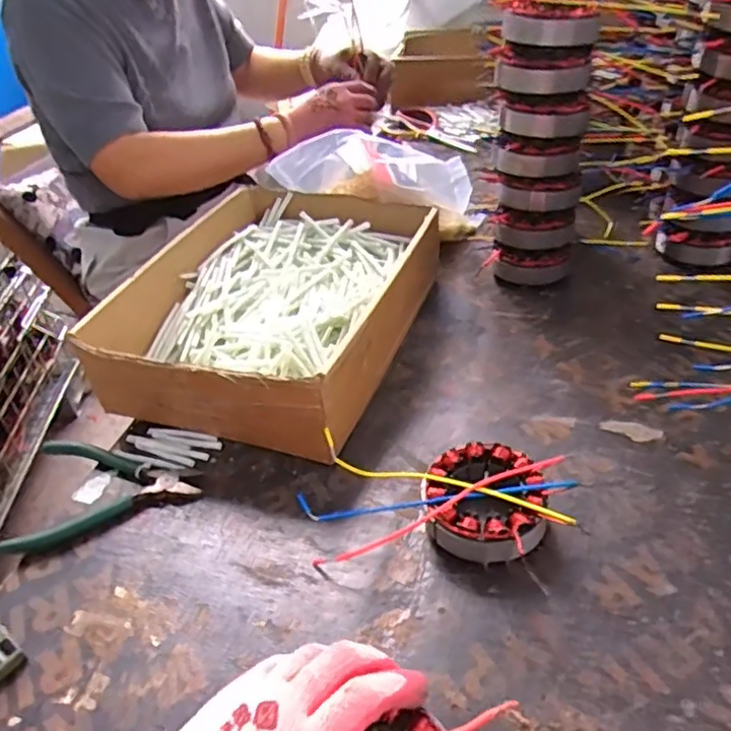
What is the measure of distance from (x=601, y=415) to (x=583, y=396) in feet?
0.089

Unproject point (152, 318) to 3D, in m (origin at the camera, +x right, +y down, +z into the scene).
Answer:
(-0.204, -0.045, 0.624)

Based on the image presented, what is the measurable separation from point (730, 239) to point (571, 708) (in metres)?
0.539

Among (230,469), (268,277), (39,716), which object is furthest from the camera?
(268,277)

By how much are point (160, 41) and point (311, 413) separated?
679 millimetres

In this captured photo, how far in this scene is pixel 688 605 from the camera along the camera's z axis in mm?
410

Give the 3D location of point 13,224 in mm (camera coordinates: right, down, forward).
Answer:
(-580, -232, 1070)

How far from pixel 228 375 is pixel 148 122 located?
1.816 feet

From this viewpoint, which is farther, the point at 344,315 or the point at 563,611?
the point at 344,315

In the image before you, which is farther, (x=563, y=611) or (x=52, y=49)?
(x=52, y=49)

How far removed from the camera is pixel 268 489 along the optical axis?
0.510m

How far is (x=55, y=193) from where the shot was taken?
1088 mm

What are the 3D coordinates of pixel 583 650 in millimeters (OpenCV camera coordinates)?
(132, 173, 394)

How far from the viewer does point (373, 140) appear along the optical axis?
0.732 meters

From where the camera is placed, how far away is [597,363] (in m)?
0.602

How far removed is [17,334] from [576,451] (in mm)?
1100

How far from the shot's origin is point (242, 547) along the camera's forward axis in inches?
18.60

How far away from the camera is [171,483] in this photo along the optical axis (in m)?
0.515

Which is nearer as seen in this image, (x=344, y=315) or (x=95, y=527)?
(x=95, y=527)

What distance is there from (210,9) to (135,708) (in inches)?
38.92

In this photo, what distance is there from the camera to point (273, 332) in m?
0.579

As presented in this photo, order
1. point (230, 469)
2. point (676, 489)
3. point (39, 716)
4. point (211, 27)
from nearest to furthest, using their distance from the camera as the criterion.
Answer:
point (39, 716), point (676, 489), point (230, 469), point (211, 27)

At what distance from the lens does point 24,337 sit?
4.089 ft
